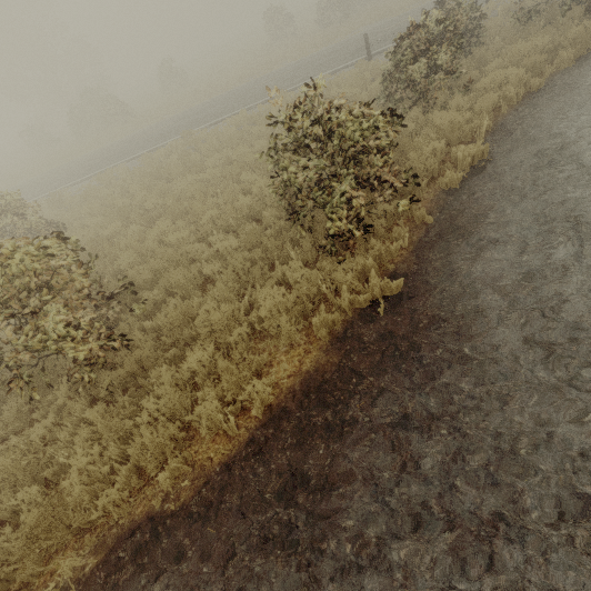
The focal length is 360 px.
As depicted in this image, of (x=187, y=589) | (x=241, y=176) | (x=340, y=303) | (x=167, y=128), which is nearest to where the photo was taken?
(x=187, y=589)

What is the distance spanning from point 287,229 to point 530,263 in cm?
421

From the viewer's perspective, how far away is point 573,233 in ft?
16.8

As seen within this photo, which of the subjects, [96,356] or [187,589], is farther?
[96,356]

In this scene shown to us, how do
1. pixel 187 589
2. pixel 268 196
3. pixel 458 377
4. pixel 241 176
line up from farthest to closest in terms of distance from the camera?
1. pixel 241 176
2. pixel 268 196
3. pixel 458 377
4. pixel 187 589

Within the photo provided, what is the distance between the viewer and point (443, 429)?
3.79 m

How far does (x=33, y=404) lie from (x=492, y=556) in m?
6.91

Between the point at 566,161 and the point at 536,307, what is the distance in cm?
354

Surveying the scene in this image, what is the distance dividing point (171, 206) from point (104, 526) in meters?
7.67

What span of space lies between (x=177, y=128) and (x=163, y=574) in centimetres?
1953

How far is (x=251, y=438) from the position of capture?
4365 mm

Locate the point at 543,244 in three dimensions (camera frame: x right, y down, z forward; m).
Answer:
(3.46, -0.72, 5.12)

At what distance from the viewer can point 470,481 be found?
341 cm

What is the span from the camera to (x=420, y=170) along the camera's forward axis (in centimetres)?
697

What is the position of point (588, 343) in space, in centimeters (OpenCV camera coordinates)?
(311, 50, 397)

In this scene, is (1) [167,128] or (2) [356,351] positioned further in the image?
(1) [167,128]

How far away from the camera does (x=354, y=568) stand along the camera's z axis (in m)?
3.21

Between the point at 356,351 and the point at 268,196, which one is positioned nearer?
the point at 356,351

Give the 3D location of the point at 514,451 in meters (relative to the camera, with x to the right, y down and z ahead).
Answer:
(2.03, 1.44, 3.47)

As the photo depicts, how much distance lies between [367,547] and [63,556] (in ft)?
11.2

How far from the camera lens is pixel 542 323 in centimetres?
428

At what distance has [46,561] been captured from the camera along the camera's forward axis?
406 cm
